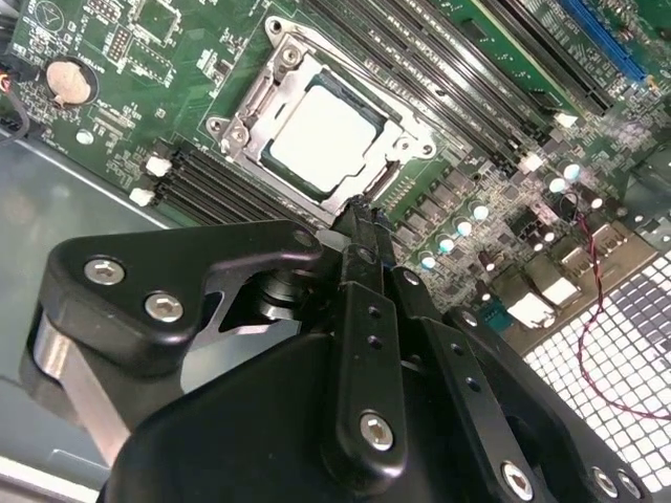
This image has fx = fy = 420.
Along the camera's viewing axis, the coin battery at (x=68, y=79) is 7.7 inches out.
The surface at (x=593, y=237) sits 8.8 inches from the camera.
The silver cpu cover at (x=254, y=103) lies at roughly 7.8 inches from the camera.
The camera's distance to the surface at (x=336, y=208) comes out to 8.9 inches.
